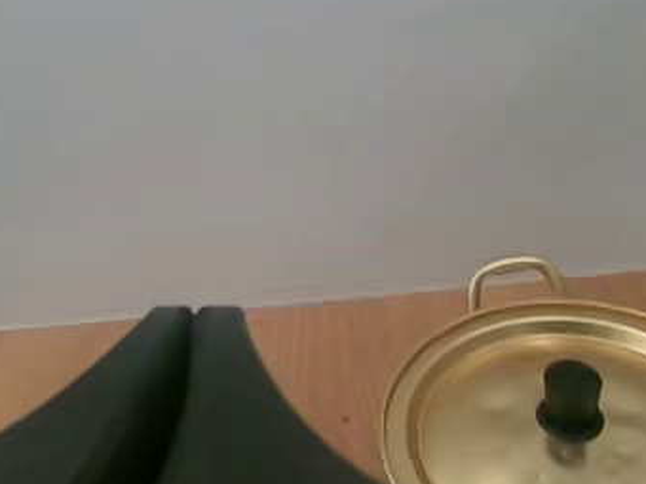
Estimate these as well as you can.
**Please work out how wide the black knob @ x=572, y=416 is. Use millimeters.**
21 mm

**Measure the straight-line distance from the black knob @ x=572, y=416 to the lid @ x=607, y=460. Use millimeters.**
20 mm

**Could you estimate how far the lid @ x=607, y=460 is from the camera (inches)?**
11.8 in

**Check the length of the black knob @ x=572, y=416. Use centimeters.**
3.3 cm

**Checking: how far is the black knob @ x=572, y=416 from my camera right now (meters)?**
0.308 m

